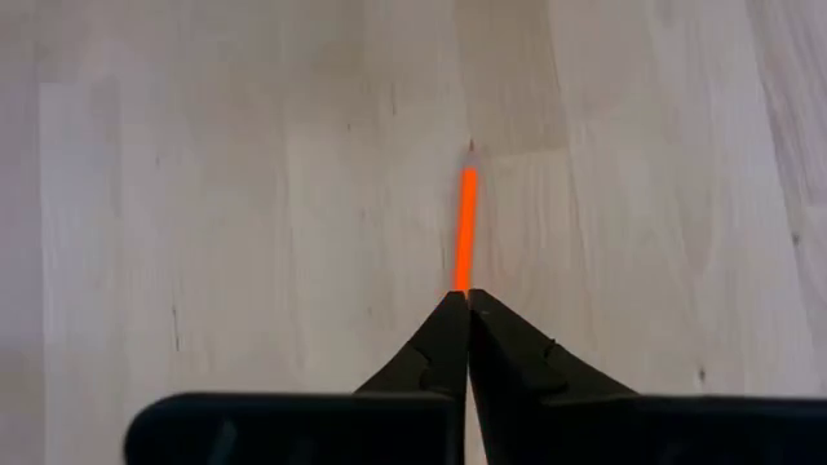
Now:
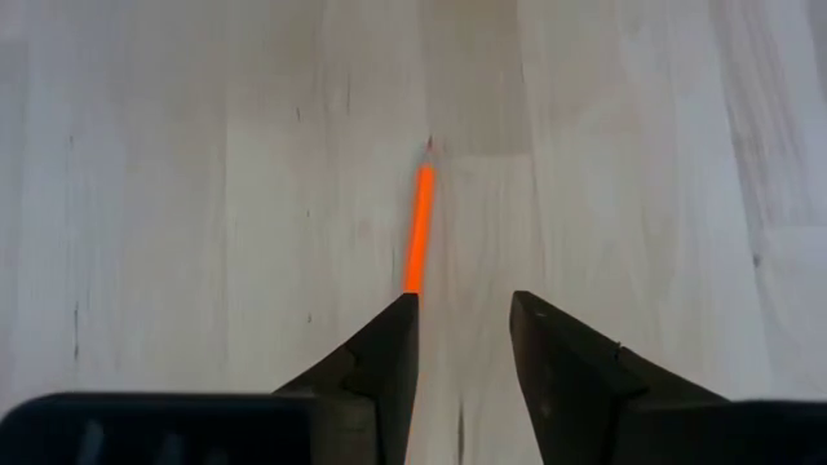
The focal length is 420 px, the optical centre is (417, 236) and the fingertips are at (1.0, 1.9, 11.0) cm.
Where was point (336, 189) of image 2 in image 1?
[388, 191]
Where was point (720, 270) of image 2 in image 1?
[757, 249]
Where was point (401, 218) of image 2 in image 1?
[448, 217]
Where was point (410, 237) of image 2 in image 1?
[457, 233]
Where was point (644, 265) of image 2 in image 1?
[680, 247]
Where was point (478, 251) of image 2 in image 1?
[521, 243]
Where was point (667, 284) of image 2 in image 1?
[704, 265]
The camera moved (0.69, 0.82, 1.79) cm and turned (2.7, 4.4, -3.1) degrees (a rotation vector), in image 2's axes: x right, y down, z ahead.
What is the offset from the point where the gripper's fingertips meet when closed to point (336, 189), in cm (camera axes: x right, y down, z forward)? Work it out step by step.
Match in image 1: (388, 191)
Lens distortion: small
Corrected for the turn = (388, 191) rotated by (-2.7, -4.4, 3.1) degrees = (358, 208)
Parallax in x = 358 - 336 = 22 px
Pixels from centre = 358 - 417 = -59 px
Depth = (focal length * move right - pixels from centre * move ahead) / parallax = (420 * 0.69 - (-59) * 1.79) / 22 = (289.8 - (-105.61)) / 22 = 395.41 / 22 = 18.0 cm
Right of the camera = (x - centre x) * depth / focal length = (336 - 417) * 18.0 / 420 = -3.5 cm
Down from the camera = (y - centre y) * depth / focal length = (189 - 236) * 18.0 / 420 = -2.0 cm
Offset = (right, down, depth) - fingertips = (-3.5, -2.0, 18.0) - (1.0, 1.9, 11.0) = (-4.5, -3.9, 7.0) cm
Between the fingers? no
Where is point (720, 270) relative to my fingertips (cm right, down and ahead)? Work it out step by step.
Match in image 1: (757, 249)
Lens distortion: small, but the shift is too small to rely on once the turn is undone
Estimated depth ≈ 18.8 cm
Right of the camera ≈ 13.8 cm
Down from the camera ≈ 1.5 cm
Offset = (right, down, depth) - fingertips = (13.8, 1.5, 18.8) - (1.0, 1.9, 11.0) = (12.8, -0.4, 7.8) cm
Between the fingers? no
